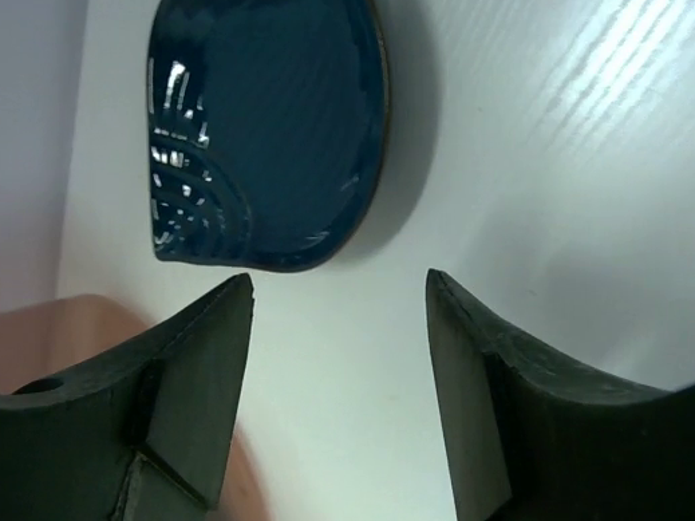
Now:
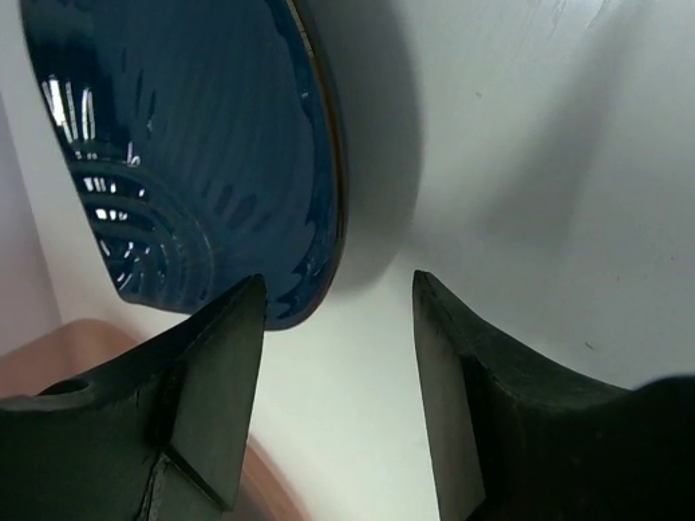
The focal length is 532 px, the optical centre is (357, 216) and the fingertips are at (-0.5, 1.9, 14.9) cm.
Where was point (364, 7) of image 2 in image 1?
[414, 44]
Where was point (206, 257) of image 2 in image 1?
[244, 225]
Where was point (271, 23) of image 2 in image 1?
[354, 54]
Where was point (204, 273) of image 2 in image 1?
[239, 237]
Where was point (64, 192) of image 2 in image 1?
[111, 171]
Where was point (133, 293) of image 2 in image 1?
[169, 253]
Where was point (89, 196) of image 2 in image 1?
[156, 165]
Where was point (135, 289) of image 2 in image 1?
[172, 250]
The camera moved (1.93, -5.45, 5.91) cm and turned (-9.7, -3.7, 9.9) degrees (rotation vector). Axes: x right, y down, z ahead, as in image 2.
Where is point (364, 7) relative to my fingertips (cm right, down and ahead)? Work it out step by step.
Same point in image 1: (414, 44)
Lens distortion: small
Corrected for the turn = (414, 44) rotated by (9.7, 3.7, -9.9) degrees = (413, -75)
Disparity in y = -75 - 7 = -82 px
Pixels from centre = -75 - 216 = -291 px
Depth = (focal length · move down - pixels from centre · move ahead) / disparity = (532 · (-5.45) - (-291) · 5.91) / (-82) = (-2899.4 - (-1719.81)) / (-82) = -1179.59 / (-82) = 14.4 cm
Right of the camera = (x - centre x) · depth / focal length = (364 - 357) · 14.4 / 532 = 0.2 cm
Down from the camera = (y - centre y) · depth / focal length = (7 - 216) · 14.4 / 532 = -5.7 cm
From the fingertips = (right, down, depth) - fingertips = (0.2, -5.7, 14.4) - (-0.5, 1.9, 14.9) = (0.7, -7.6, -0.5) cm
Between the fingers? no
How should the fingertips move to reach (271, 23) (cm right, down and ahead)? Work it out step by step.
Same point in image 1: (354, 54)
Lens distortion: small
Corrected for the turn = (354, 54) rotated by (9.7, 3.7, -9.9) degrees = (351, -50)
Disparity in x = 351 - 271 = 80 px
Pixels from centre = 351 - 357 = -6 px
Depth = (focal length · move right - pixels from centre · move ahead) / disparity = (532 · 1.93 - (-6) · 5.91) / 80 = (1026.76 - (-35.46)) / 80 = 1062.22 / 80 = 13.3 cm
Right of the camera = (x - centre x) · depth / focal length = (271 - 357) · 13.3 / 532 = -2.1 cm
Down from the camera = (y - centre y) · depth / focal length = (23 - 216) · 13.3 / 532 = -4.8 cm
From the fingertips = (right, down, depth) - fingertips = (-2.1, -4.8, 13.3) - (-0.5, 1.9, 14.9) = (-1.6, -6.7, -1.6) cm
Between the fingers? no
